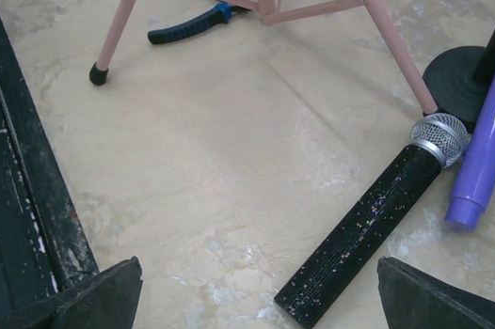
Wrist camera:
If the gripper moved a little to the right in this view, would it get closer to the black mic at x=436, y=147?
Options: no | yes
yes
Suppose the picture were reflected as in a mirror. Where would the black mic sit relative to the gripper, left or right?
Options: right | left
left
